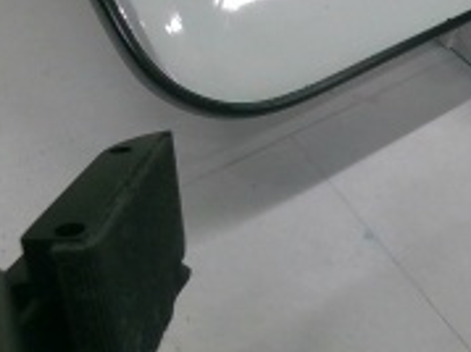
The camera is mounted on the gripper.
the point at <82, 67> z distance from camera	20.3 cm
Euclidean distance the point at <82, 67> to the point at <309, 182>	8.6 cm
the point at <277, 235> z distance from camera	15.9 cm
